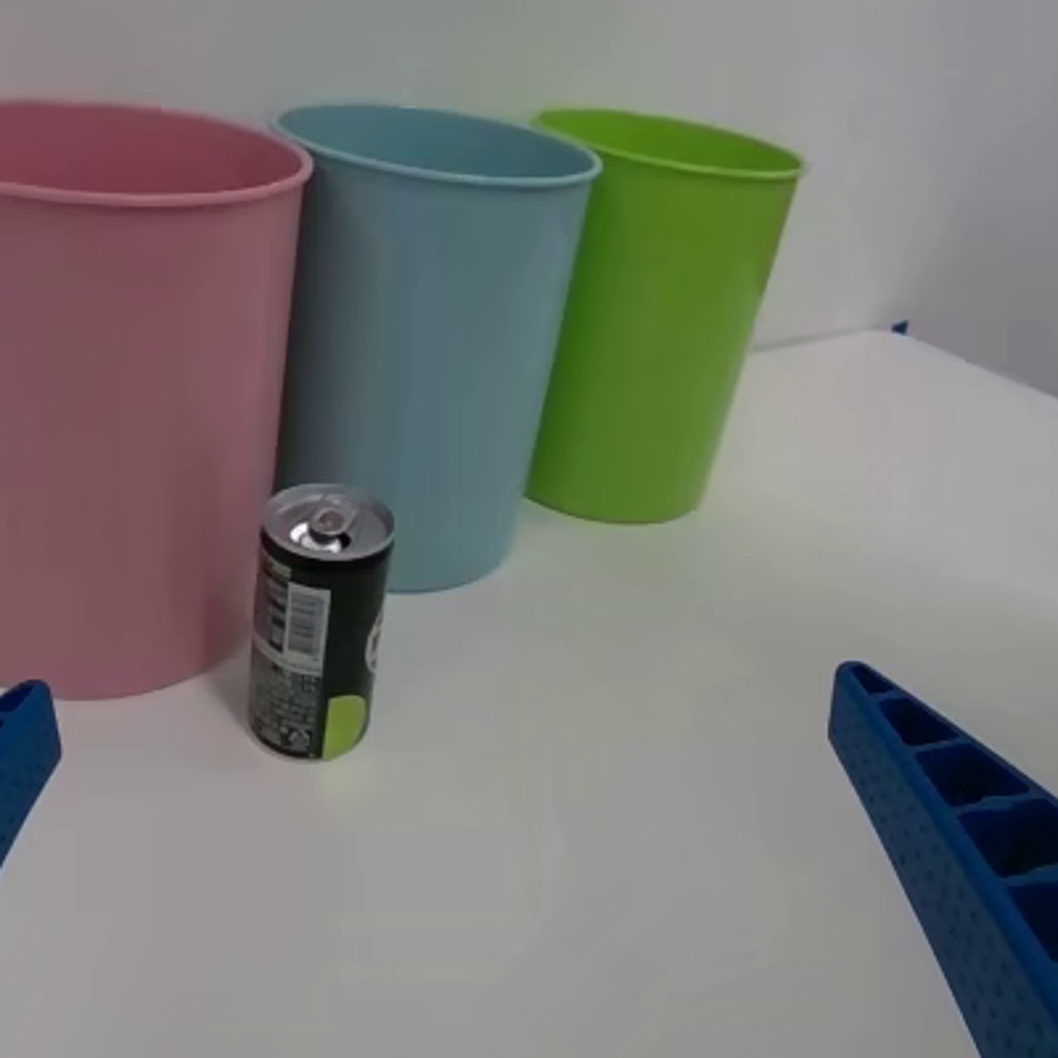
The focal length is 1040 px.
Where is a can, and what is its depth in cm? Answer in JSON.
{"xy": [324, 572], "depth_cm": 38.9}
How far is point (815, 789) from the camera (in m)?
0.44
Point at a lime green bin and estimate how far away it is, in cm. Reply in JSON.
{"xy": [675, 255], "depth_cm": 56.7}
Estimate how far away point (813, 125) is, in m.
0.83
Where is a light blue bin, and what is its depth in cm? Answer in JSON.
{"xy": [429, 294], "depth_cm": 47.2}
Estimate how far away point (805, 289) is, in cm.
93.5
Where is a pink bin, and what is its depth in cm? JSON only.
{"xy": [99, 355], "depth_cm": 37.7}
